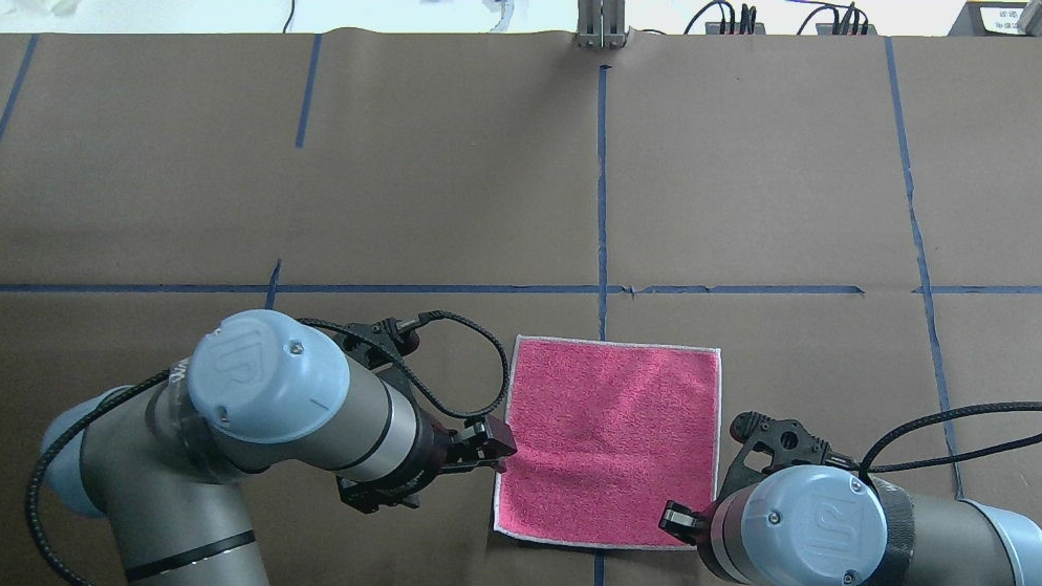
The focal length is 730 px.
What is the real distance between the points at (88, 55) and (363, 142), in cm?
42.7
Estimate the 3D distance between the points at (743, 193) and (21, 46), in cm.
102.1
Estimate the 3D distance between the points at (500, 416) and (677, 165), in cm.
41.1
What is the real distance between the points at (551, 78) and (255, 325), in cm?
71.8
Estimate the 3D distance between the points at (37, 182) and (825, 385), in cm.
102.3
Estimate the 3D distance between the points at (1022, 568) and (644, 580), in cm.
40.8
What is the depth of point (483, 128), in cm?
98.0
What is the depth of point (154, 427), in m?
0.436
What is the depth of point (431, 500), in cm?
80.4
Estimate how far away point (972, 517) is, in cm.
46.4
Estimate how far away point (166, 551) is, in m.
0.437
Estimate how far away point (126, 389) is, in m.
0.459
